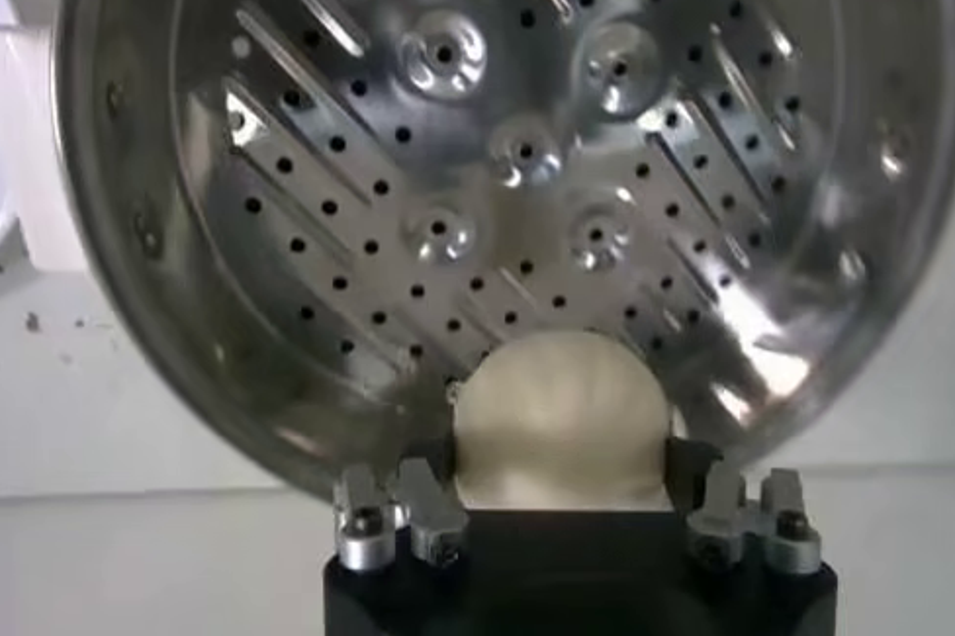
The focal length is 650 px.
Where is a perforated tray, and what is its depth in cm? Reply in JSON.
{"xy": [541, 190], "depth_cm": 28.6}
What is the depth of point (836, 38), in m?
0.269
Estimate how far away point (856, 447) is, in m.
0.586
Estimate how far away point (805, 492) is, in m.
0.566
